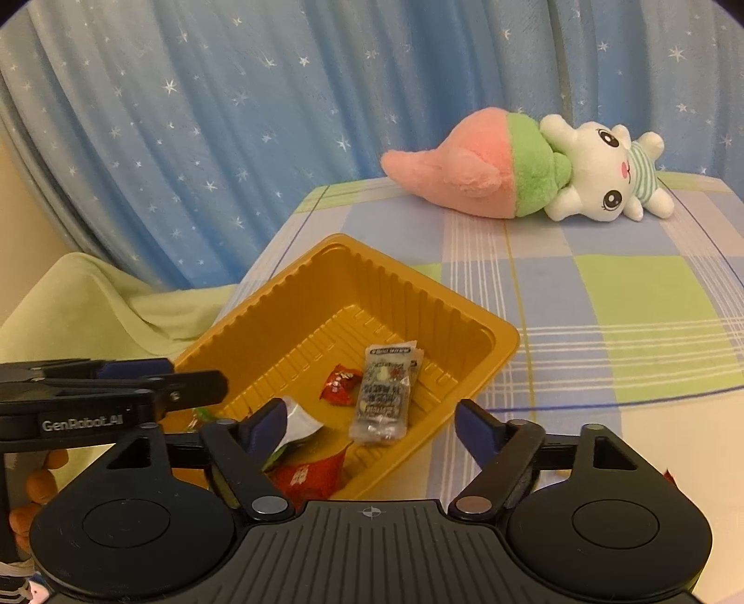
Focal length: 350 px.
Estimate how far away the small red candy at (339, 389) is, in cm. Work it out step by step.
Physical size ~ 3.3 cm
Endpoints: (335, 405), (346, 368)
Size in the image = sqrt((346 - 335)**2 + (405 - 368)**2) = 39 px
Depth = focal length * physical size / size in the image = 350 * 3.3 / 39 = 29.6 cm
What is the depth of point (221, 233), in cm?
79.8
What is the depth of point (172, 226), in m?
0.860
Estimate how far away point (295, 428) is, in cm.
25.9
